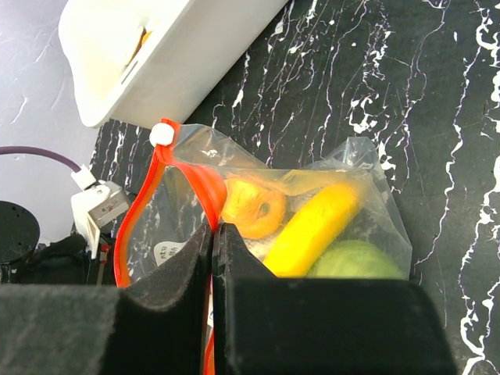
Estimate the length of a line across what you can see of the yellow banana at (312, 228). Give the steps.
Real size ≈ 3.6 cm
Edge pixels: (295, 214), (330, 243)
Size in the image = √((330 − 295)² + (243 − 214)²) = 45 px
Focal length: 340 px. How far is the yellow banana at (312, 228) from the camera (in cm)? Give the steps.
Distance = focal length × real size ÷ size in the image = 340 × 3.6 ÷ 45 = 27.2 cm
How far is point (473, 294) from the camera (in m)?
0.277
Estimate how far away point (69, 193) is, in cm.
76.3
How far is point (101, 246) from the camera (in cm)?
34.3
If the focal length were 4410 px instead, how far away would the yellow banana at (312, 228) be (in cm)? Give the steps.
Distance = focal length × real size ÷ size in the image = 4410 × 3.6 ÷ 45 = 352.8 cm
